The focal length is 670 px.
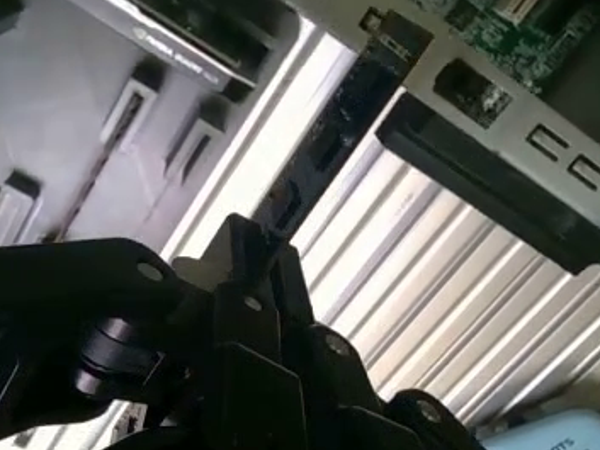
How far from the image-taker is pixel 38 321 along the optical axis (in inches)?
3.43

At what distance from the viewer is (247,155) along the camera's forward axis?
35.2cm

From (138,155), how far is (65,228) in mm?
58

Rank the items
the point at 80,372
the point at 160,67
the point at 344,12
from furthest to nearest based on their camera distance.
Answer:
the point at 160,67, the point at 344,12, the point at 80,372

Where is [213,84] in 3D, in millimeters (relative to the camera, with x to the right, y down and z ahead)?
(-34, -54, 260)

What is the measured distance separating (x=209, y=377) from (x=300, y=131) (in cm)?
26.8

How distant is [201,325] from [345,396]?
2.7 cm

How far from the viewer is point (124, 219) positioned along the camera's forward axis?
1.158 ft

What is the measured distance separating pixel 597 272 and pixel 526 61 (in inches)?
5.43

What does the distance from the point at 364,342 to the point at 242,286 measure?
0.294 meters

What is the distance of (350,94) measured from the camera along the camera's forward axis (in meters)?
0.141

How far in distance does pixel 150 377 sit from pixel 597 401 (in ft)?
1.339

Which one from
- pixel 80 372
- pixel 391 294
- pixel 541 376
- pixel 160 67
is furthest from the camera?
pixel 541 376

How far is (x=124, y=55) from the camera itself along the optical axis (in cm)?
31.8

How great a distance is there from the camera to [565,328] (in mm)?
415

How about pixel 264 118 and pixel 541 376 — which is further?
pixel 541 376

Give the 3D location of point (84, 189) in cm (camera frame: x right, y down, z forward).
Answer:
(-11.3, -1.9, 34.4)

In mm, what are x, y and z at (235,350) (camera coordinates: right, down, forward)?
(-9, 18, 96)

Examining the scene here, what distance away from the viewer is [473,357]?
42.0 centimetres

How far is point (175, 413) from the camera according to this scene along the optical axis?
0.103 m

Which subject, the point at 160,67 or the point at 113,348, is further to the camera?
the point at 160,67

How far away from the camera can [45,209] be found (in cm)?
34.6

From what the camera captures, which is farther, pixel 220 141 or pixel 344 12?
pixel 220 141
